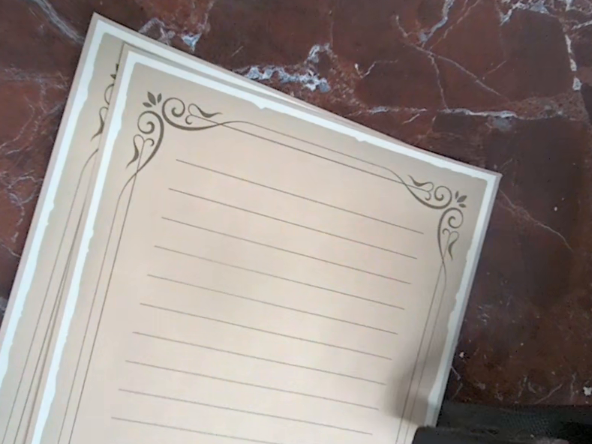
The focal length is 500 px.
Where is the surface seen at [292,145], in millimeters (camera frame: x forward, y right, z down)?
(227, -3, -33)

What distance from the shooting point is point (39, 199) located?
18.9 cm

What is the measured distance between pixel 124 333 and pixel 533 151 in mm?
220

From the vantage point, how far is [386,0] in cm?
23.7

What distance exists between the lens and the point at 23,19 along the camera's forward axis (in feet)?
0.60

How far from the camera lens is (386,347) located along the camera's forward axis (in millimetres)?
254

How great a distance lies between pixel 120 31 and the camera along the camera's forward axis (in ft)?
0.64

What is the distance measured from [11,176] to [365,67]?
16.0cm

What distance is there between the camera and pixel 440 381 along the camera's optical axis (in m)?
0.27

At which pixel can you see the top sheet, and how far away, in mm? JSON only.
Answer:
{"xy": [268, 301], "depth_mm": 230}

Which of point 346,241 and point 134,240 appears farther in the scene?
point 346,241

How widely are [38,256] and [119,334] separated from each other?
0.04m

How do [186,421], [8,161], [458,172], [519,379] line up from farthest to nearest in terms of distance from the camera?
[519,379] > [458,172] > [186,421] > [8,161]

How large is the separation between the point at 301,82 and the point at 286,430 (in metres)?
0.15

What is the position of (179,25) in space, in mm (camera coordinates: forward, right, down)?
(205, -50, -77)

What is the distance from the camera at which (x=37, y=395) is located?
19.9 cm

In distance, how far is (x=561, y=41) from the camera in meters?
0.27

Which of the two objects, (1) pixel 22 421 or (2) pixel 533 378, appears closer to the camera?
(1) pixel 22 421
